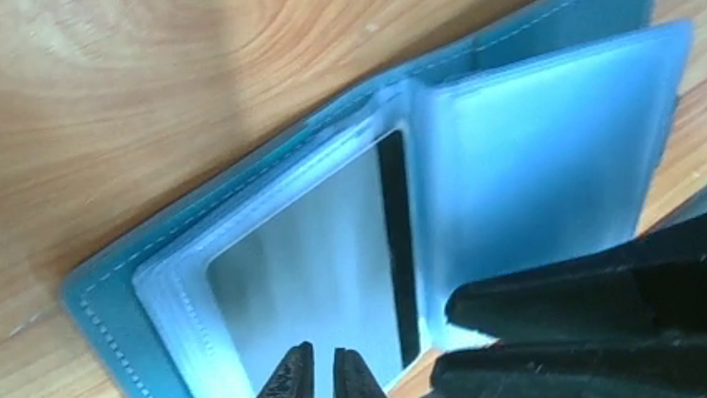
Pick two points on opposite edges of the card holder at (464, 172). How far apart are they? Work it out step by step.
Actual size: about 14.7 cm
Edges: (132, 397), (690, 37)
Apparent size = sqrt((690 - 132)^2 + (397 - 37)^2) = 664 px
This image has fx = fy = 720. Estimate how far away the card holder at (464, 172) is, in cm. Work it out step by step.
Depth = focal length * actual size / apparent size = 720 * 14.7 / 664 = 15.9 cm
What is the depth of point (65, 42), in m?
0.108
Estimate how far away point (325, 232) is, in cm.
15.6
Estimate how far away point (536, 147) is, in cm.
16.8
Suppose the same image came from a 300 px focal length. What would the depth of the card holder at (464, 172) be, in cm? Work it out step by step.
Depth = focal length * actual size / apparent size = 300 * 14.7 / 664 = 6.6 cm
